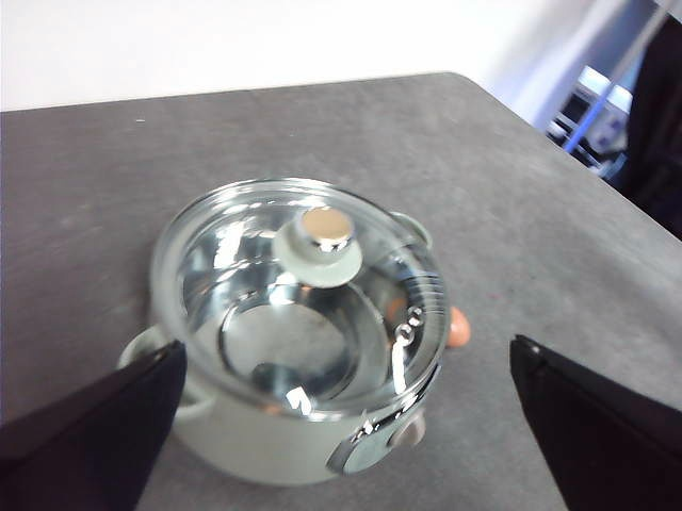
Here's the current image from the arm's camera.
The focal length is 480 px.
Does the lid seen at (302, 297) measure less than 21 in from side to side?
yep
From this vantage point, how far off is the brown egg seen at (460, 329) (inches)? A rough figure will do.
It's 22 in away.
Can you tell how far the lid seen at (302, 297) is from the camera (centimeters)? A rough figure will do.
It's roughly 51 cm from the lens.
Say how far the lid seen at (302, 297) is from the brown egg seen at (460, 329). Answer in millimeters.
About 185 mm, straight-line.
